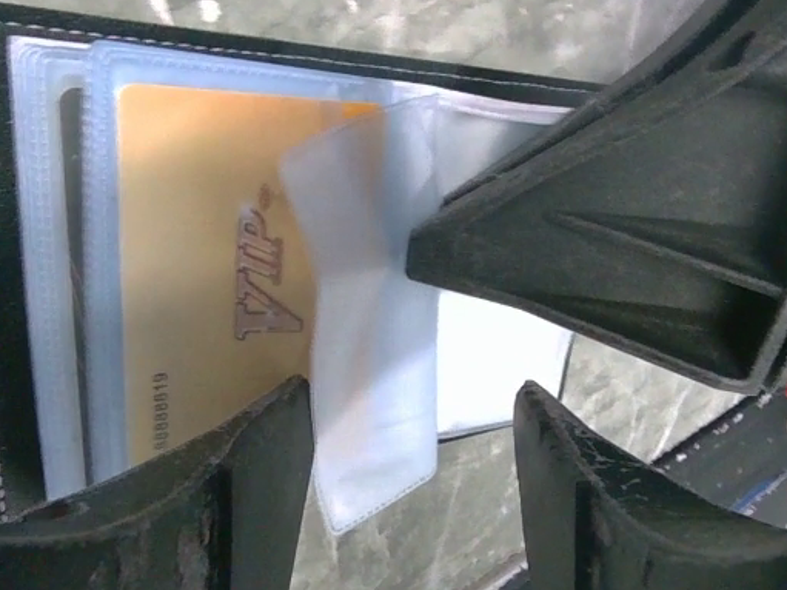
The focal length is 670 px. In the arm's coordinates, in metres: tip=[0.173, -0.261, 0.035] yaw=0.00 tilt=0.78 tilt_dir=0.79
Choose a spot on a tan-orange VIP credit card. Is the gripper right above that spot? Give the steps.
Tan-orange VIP credit card: pixel (200, 268)
Spot straight below the gripper: (358, 350)
Error right in the picture ≈ -0.035 m
Error up in the picture ≈ 0.027 m
Picture right, in the arm's axes = (cos(yaw), sin(yaw)) = (cos(0.00), sin(0.00)) = (1.000, 0.000)
Picture up, in the arm's axes = (-sin(yaw), cos(yaw)) = (0.000, 1.000)
Move = error right × picture right + error up × picture up = -0.035 × (1.000, 0.000) + 0.027 × (0.000, 1.000) = (-0.035, 0.027) m
New position = tip + move = (0.173, -0.261) + (-0.035, 0.027) = (0.138, -0.234) m
Length of the move = √((-0.035)² + 0.027²) = 0.044 m
Lined up (within 0.02 m)? 0.044 ≥ 0.02, so no
